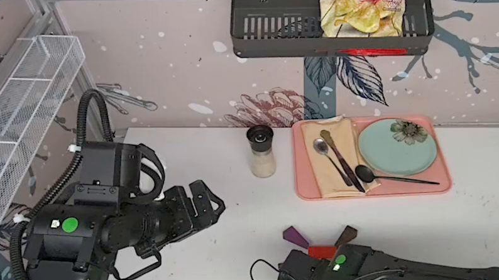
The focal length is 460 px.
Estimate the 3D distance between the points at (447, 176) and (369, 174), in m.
0.192
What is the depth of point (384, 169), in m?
1.121
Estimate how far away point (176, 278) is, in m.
0.963
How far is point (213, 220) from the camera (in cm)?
61.8
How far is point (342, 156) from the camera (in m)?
1.161
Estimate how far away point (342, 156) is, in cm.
116.3
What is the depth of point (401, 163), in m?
1.127
